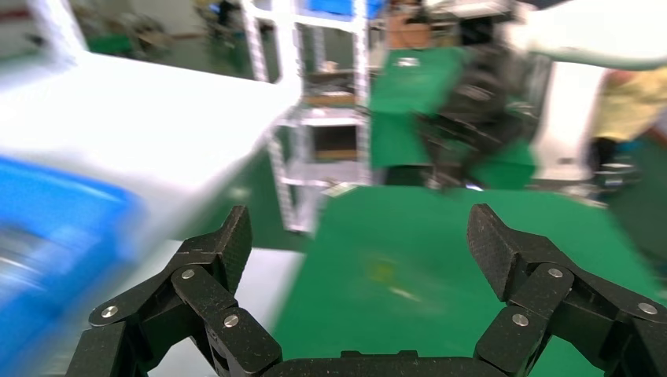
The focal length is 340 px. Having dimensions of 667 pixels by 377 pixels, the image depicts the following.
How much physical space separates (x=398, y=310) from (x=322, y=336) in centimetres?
12.1

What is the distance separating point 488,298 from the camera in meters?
0.523

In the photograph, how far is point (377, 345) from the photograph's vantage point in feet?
1.565

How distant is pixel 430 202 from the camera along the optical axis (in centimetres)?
73.5

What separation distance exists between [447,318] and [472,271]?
109 mm

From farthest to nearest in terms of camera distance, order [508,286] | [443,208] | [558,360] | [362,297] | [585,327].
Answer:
1. [443,208]
2. [362,297]
3. [558,360]
4. [508,286]
5. [585,327]

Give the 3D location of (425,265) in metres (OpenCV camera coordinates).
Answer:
(0.158, 0.125, 0.592)

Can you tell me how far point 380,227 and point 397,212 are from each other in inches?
2.30

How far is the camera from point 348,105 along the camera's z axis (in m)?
1.534

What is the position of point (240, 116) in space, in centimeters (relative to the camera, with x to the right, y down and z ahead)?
(-14.6, -11.8, 52.9)

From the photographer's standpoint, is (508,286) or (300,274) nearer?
(508,286)

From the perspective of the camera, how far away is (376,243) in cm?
64.9

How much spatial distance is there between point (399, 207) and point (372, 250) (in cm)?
14.0

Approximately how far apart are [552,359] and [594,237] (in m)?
0.280

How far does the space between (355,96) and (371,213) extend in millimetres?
936

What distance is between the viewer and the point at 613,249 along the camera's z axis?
0.575 m

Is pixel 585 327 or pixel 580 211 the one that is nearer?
pixel 585 327

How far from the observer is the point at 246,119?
52.1cm

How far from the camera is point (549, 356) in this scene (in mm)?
439

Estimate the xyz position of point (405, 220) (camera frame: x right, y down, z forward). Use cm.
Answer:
(14.4, 5.6, 69.5)

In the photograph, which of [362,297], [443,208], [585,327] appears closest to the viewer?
[585,327]

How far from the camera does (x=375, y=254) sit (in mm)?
626

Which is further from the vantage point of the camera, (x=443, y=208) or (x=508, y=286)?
(x=443, y=208)
